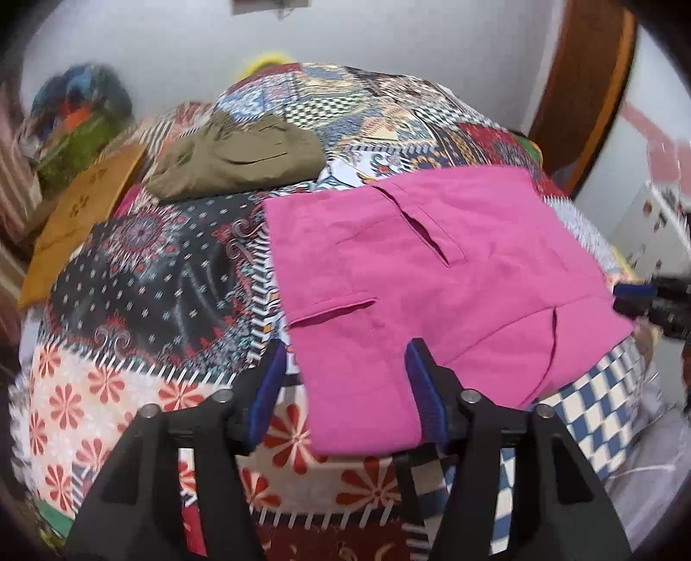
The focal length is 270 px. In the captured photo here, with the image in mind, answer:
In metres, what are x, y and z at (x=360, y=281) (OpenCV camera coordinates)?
(0.008, 0.001, 0.155)

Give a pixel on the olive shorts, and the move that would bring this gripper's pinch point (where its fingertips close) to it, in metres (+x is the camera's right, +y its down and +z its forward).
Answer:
[242,156], offset (-0.147, -0.210, 0.198)

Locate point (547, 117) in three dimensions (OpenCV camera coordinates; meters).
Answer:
(1.650, -1.329, 1.387)

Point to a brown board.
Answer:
[82, 216]

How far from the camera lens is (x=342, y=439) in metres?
0.104

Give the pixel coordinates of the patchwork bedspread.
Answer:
(130, 302)

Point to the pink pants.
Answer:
[432,276]

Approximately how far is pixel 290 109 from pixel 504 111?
6.803 ft

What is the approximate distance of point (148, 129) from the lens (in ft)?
2.102

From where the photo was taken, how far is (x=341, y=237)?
7.01 inches

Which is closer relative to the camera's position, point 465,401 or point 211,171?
point 465,401

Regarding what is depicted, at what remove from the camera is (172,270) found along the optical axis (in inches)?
7.84

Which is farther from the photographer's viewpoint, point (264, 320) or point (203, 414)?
point (264, 320)

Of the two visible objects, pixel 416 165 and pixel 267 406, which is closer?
pixel 267 406

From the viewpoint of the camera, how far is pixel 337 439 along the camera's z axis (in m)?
0.104

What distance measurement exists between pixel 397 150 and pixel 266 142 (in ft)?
0.664

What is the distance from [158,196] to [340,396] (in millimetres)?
355

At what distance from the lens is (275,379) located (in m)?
0.095

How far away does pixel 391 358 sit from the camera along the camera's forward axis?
123 millimetres

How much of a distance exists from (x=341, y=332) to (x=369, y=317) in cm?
1.7

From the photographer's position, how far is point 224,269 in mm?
217
